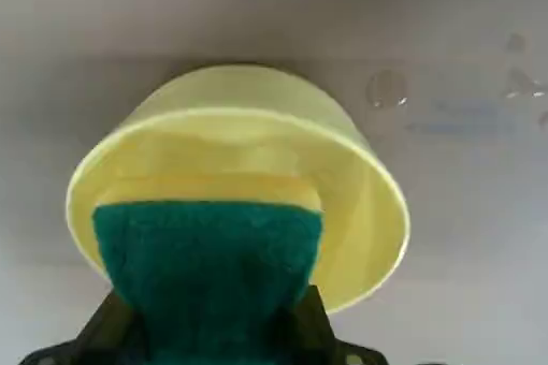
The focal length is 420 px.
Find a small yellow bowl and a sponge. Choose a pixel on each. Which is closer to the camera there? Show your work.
Small yellow bowl: pixel (347, 188), depth: about 16.5 cm
Sponge: pixel (208, 264), depth: about 11.2 cm
Comparison: 11.2 < 16.5
Closer to the camera: sponge
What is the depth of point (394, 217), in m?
0.138
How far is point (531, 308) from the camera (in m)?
0.250
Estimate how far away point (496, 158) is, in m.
0.173
